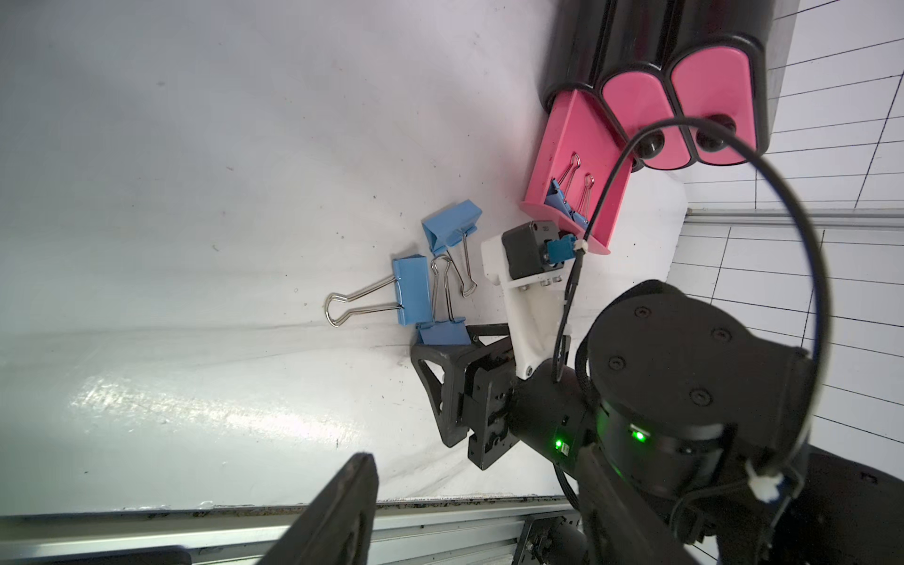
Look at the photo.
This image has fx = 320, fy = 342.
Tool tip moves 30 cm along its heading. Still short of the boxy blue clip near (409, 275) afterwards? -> Nope.
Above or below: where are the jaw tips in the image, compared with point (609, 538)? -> In the image, the jaw tips are above point (609, 538).
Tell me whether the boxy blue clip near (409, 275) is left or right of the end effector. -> Hmm, left.
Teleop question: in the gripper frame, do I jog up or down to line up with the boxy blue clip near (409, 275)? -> Go down.
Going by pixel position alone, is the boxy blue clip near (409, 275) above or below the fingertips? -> The boxy blue clip near (409, 275) appears above the fingertips in the picture.
